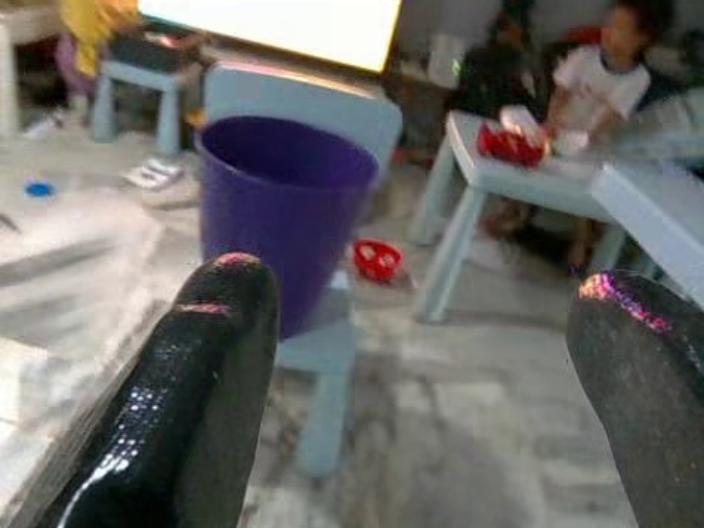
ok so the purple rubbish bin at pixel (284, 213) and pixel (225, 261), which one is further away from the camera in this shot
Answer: the purple rubbish bin at pixel (284, 213)
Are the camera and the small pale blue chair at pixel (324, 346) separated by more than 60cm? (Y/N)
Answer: Y
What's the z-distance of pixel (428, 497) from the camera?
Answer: approximately 114.7cm
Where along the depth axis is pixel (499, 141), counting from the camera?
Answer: approximately 149.2cm
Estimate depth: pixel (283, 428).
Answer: approximately 121.2cm
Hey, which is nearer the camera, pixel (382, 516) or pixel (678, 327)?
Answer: pixel (678, 327)
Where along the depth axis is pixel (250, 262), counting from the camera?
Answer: approximately 10.0cm
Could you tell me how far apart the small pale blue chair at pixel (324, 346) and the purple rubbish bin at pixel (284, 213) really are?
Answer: approximately 26.3cm
